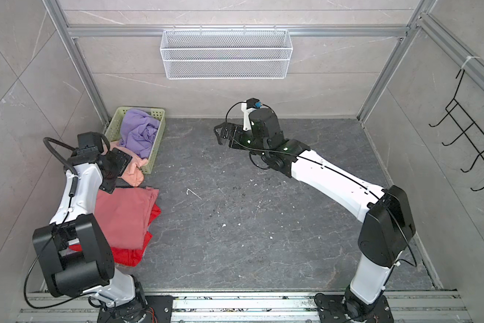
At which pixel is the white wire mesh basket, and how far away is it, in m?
(187, 57), 0.953 m
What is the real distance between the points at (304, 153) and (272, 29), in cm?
51.2
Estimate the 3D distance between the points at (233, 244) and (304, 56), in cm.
73.1
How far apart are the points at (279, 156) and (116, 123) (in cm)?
77.9
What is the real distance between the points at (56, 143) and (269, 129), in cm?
57.1
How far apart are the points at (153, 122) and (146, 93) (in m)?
0.159
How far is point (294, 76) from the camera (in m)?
1.083
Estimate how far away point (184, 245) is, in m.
0.870
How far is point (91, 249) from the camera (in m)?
0.447
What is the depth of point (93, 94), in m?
1.124
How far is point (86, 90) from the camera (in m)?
1.102
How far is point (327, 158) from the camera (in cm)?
109.6
